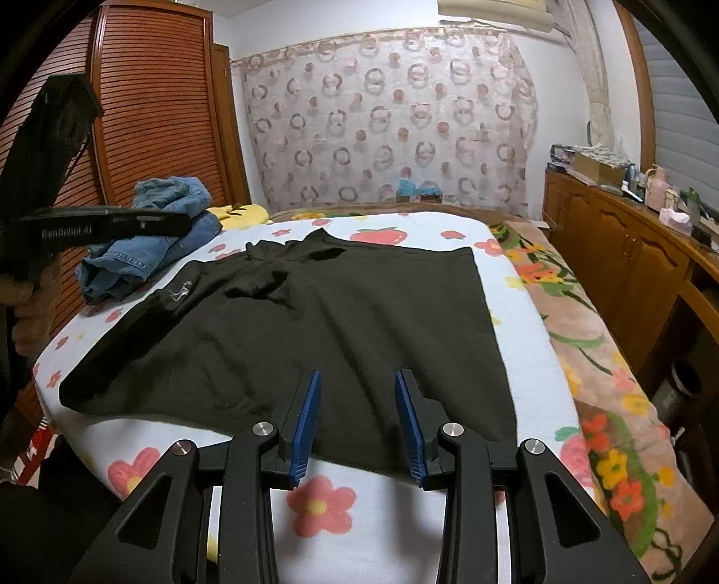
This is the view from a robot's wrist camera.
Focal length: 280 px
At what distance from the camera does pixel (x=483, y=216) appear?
47.9 in
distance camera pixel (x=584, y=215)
44.1 in
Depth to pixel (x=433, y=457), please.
2.7 in
